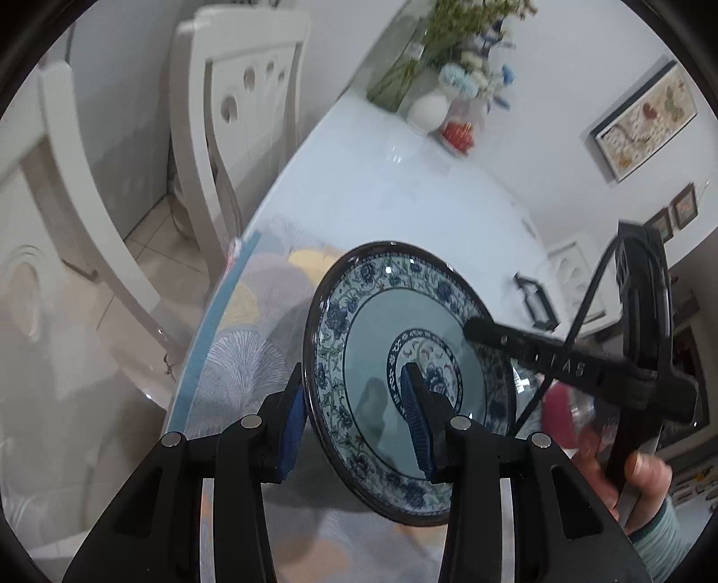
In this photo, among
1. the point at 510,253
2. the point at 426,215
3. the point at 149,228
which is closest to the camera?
the point at 426,215

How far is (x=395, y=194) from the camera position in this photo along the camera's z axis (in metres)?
0.382

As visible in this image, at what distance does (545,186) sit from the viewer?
30.27 inches

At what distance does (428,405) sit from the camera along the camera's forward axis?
0.089 metres

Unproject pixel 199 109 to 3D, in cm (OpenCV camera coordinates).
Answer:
(-15.5, -18.8, 19.2)

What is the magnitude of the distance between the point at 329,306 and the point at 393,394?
2.29 inches

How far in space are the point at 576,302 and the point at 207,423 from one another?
0.948 m

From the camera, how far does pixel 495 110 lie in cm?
60.1

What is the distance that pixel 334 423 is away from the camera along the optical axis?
11.2 cm

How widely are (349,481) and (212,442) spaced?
59 millimetres

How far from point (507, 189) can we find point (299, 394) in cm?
101.6

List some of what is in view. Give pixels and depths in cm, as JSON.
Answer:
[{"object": "blue-and-white floral plate", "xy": [386, 341], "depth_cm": 15.3}, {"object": "patterned placemat", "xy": [251, 358], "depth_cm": 16.8}]

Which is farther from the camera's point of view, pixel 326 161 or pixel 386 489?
pixel 326 161

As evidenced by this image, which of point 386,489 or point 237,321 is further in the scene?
point 237,321

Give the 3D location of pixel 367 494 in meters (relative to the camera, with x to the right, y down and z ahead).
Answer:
(0.005, 0.083, 0.096)

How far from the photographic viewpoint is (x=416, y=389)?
3.90 inches

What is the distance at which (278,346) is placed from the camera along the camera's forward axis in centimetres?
18.2

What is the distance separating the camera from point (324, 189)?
0.307m
